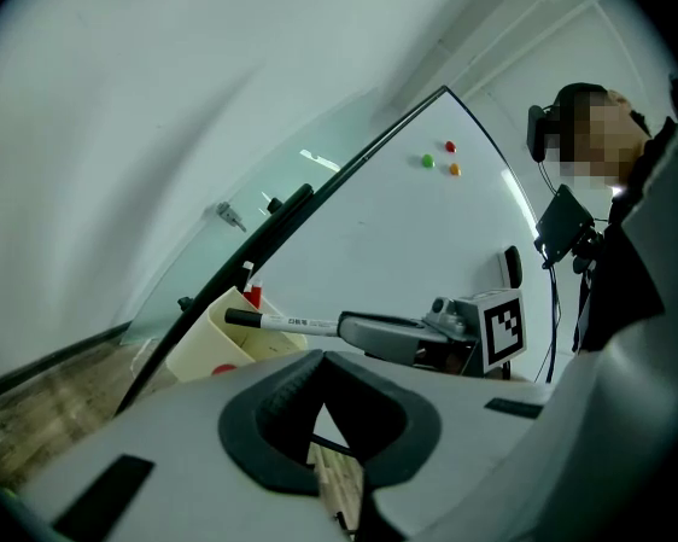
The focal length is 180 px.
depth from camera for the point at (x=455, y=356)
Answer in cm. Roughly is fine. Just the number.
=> 15
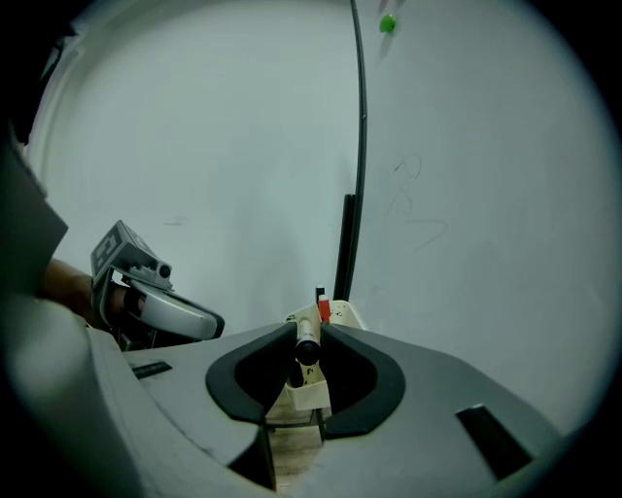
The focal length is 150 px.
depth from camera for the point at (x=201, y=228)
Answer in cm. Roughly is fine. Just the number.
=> 54
